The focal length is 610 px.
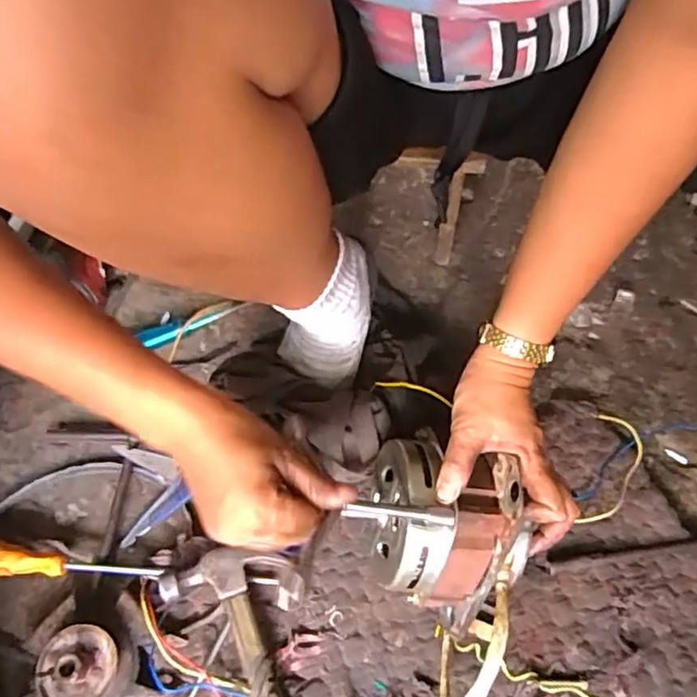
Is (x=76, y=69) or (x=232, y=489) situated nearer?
(x=76, y=69)

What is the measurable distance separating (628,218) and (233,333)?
422 mm

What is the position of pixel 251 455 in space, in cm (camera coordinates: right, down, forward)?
(-5.9, 6.7, 37.3)

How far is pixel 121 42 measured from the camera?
0.175 metres

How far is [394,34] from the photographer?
34.8 centimetres

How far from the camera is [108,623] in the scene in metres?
0.480

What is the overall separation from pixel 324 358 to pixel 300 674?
26.1 centimetres

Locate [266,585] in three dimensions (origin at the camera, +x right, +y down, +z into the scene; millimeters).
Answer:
(-70, 206, 514)

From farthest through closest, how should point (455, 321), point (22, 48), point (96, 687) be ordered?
point (455, 321), point (96, 687), point (22, 48)

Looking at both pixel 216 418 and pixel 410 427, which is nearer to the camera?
pixel 216 418

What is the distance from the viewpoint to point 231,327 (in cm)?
67.5

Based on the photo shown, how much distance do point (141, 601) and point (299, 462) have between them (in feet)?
0.714

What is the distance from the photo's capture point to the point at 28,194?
20.3 cm

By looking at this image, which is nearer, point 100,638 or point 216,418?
point 216,418

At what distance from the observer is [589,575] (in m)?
0.508

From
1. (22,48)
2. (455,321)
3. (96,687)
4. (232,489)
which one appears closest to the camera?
(22,48)

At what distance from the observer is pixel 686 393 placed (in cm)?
60.2

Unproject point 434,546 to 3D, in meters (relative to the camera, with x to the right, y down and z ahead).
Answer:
(0.059, 0.137, 0.409)

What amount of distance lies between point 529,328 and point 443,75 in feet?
0.548

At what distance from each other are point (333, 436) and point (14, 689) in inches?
13.20

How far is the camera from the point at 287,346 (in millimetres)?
576

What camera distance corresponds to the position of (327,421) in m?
0.504

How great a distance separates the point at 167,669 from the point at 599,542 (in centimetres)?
37.8
